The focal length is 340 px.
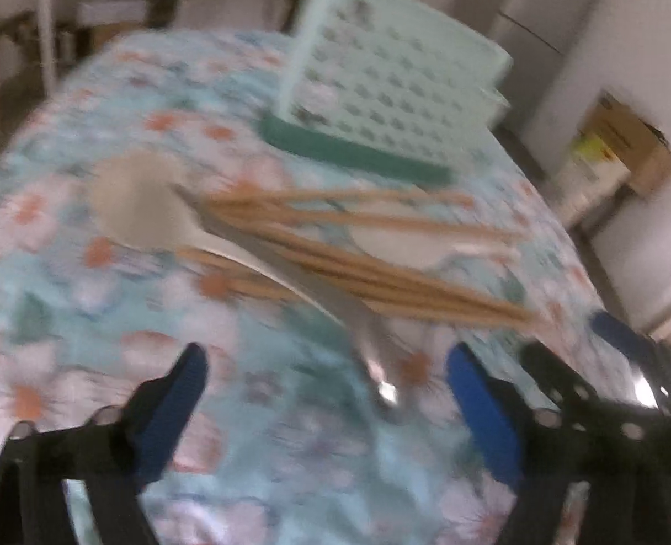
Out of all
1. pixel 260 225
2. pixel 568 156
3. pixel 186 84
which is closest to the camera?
pixel 260 225

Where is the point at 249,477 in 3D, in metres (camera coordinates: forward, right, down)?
(0.112, -0.033, 0.081)

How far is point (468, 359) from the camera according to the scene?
0.10 m

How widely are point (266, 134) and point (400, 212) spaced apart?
113mm

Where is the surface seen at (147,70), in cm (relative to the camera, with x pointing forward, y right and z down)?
(24.2, -17.7, -19.0)

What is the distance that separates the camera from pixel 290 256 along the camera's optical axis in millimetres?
175

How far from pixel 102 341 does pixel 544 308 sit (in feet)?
0.98

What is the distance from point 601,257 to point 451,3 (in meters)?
1.87

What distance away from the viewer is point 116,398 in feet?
0.35

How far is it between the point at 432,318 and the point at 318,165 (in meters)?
0.13

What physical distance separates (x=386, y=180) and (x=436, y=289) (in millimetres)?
103

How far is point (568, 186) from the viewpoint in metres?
1.19

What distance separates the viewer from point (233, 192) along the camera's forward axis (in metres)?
0.18

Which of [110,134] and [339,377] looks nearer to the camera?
[339,377]

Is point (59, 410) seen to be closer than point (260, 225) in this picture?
Yes

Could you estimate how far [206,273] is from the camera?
0.506ft

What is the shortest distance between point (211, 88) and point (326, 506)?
0.989 feet

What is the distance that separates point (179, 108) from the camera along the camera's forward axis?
216 mm

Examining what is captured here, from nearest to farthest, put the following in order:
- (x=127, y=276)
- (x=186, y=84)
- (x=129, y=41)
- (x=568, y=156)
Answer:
(x=127, y=276) → (x=186, y=84) → (x=129, y=41) → (x=568, y=156)

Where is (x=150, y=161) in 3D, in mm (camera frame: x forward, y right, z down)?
(172, -109, -65)

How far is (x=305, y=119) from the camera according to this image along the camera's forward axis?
22.7 cm

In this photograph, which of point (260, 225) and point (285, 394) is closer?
point (285, 394)

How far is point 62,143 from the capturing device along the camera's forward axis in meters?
0.16
